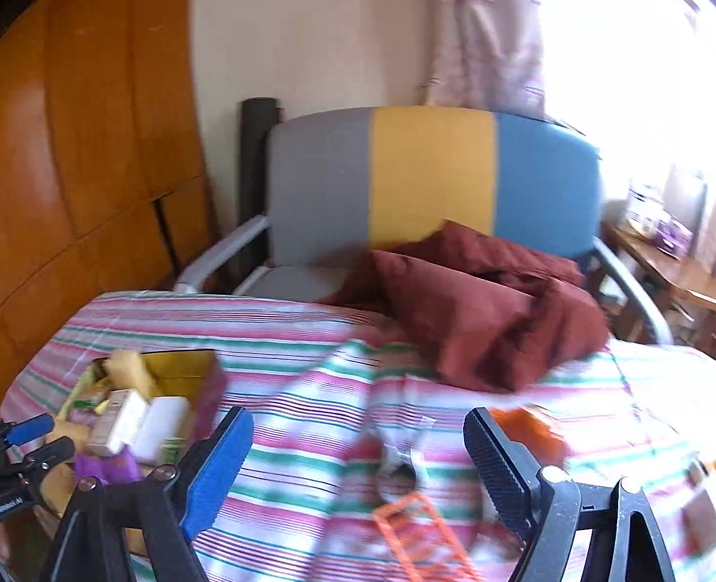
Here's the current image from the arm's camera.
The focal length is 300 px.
I want to know how far the spot at pixel (x=297, y=413) is from the camera. Answer in mm. A rough figure will do. Use a full sentence. The camera is separated from the spot at pixel (x=297, y=413) by 330 mm.
From the spot at pixel (x=419, y=493), how far is the spot at pixel (x=386, y=505) in mm? A rough figure will do. Use a full sentence. From the spot at pixel (x=419, y=493) to the spot at pixel (x=386, y=505) it is 37 mm.
The spot at pixel (x=419, y=493) is how far from the camera in mm? A rough figure will do. Use a full sentence. The camera is separated from the spot at pixel (x=419, y=493) by 218 mm.
Give the 3D distance separating the spot at pixel (x=476, y=429) and the spot at pixel (x=266, y=208). Answer in mm. A rough figure will do. Use a full sentence. The direct distance between the spot at pixel (x=476, y=429) and the spot at pixel (x=266, y=208) works out to 1093 mm.
What's farther from the viewpoint: the spot at pixel (x=386, y=505) or the spot at pixel (x=313, y=356)? Use a full sentence. When the spot at pixel (x=386, y=505) and the spot at pixel (x=313, y=356) are compared by camera distance, the farther is the spot at pixel (x=313, y=356).
How far would I have to move to get from the spot at pixel (x=347, y=294) to the spot at pixel (x=313, y=356) in a straight line in mm? A rough figure will do. Use a full sentence. The spot at pixel (x=347, y=294) and the spot at pixel (x=313, y=356) are 177 mm apart.
